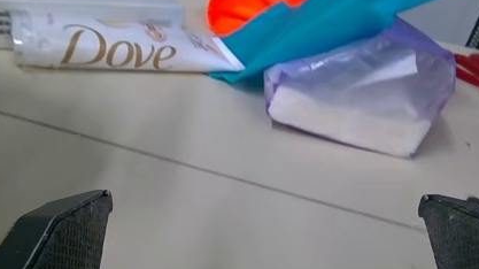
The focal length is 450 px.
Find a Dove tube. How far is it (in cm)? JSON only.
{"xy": [118, 47], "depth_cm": 30.0}
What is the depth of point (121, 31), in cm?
30.8
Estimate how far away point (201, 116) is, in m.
0.273
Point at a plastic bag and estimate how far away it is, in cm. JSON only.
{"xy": [364, 93], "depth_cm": 25.7}
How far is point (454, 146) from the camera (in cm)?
29.3
